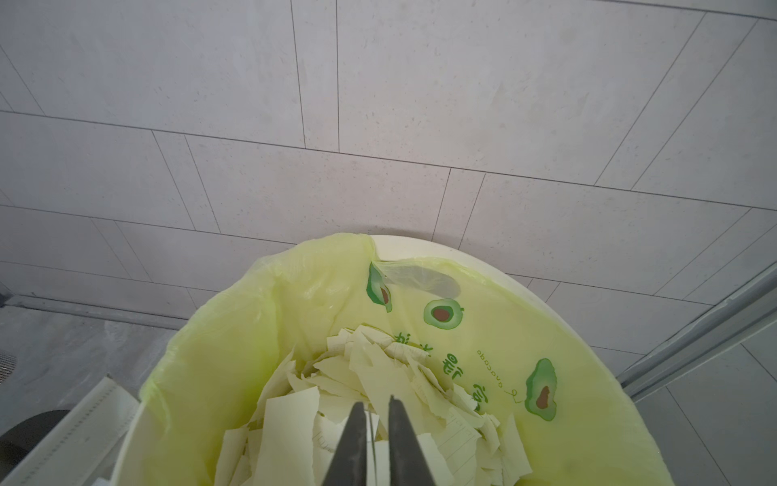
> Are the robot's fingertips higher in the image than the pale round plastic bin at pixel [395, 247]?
No
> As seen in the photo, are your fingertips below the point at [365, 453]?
No
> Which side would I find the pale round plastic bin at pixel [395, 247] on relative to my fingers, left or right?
Right
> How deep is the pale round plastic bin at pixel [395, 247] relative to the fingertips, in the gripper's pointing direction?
Roughly 6.5in
